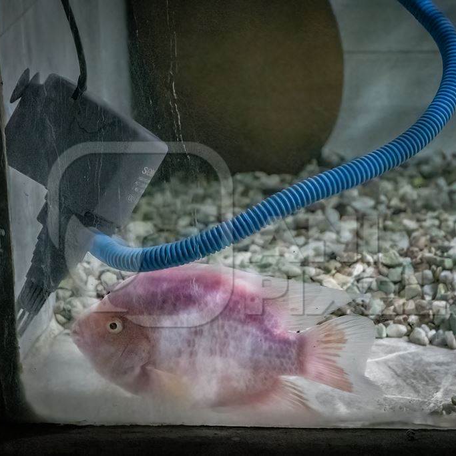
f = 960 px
Prompt: Would the black aquarium filter go between two walls 3 inches apart? Answer in JSON.
Response: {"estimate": false}

Prompt: Would the pink fish go between two walls 2 inches apart? Answer in JSON.
Response: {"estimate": false}

Prompt: Give me the longest visible dimension of the black aquarium filter. Use inches. Answer in JSON.
Response: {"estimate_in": 6.8}

Prompt: Length of the pink fish? Use inches. Answer in JSON.
Response: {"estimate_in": 8.0}

Prompt: How far is it from the pink fish at (223, 338) over to the black aquarium filter at (74, 174)? Use inches. Answer in JSON.
Response: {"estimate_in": 6.0}

